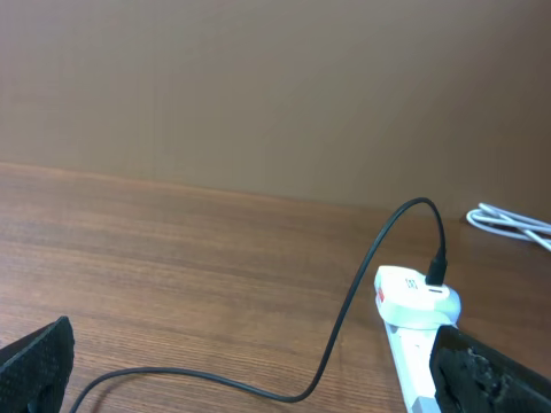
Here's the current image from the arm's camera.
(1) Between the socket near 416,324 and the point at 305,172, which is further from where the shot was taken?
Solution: The point at 305,172
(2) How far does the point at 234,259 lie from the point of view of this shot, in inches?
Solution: 17.8 in
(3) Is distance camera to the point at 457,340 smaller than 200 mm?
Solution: Yes
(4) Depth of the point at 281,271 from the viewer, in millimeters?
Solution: 441 mm
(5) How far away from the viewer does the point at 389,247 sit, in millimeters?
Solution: 527 mm
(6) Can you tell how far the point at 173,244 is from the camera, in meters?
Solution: 0.463 m
